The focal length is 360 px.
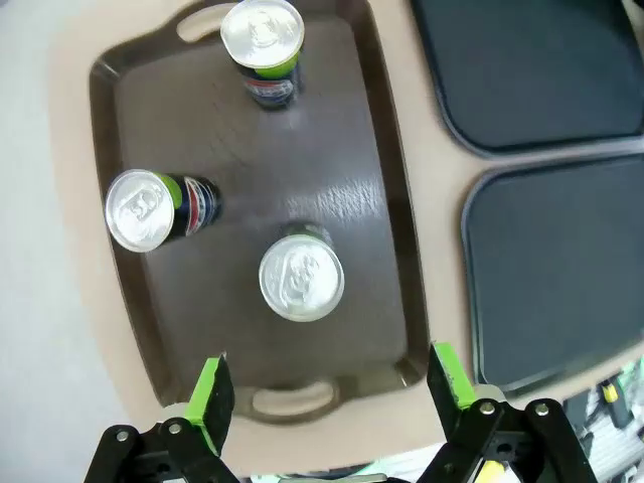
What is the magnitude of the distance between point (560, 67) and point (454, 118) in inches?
6.39

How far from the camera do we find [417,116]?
0.321 metres

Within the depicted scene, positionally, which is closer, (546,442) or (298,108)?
(546,442)

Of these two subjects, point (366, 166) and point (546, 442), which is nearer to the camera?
point (546, 442)

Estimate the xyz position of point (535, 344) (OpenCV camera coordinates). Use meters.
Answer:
(0.243, 0.099, 0.371)

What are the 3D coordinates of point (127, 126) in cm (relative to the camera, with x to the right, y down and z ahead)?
(-20.1, -13.3, 30.8)

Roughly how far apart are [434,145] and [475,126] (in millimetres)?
49

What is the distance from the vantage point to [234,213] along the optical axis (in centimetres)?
32.9

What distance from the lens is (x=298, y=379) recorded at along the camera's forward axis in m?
0.364

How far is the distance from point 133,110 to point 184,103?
2.25 inches

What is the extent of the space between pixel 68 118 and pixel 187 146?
156 mm

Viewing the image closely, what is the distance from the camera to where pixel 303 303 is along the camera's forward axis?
8.87 inches

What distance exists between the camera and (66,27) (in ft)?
0.913

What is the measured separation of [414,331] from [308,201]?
16.4 centimetres

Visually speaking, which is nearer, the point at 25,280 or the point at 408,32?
the point at 408,32

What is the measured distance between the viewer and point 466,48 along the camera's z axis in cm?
30.7

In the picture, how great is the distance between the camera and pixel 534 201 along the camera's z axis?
1.115 feet

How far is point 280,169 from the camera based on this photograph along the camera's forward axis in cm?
32.3

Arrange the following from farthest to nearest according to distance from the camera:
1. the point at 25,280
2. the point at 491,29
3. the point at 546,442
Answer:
the point at 25,280 → the point at 491,29 → the point at 546,442

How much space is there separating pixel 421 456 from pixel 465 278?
0.392m

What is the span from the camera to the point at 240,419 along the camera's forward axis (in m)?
0.377

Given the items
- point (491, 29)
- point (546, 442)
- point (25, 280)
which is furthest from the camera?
point (25, 280)

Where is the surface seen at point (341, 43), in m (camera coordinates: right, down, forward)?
(0.012, -0.204, 0.303)
